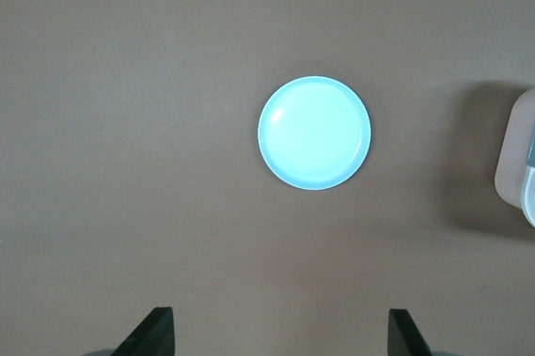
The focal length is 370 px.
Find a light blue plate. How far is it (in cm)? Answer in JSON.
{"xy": [314, 133], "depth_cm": 61.1}
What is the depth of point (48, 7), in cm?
59.3
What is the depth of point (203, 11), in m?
0.590
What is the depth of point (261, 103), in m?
0.612
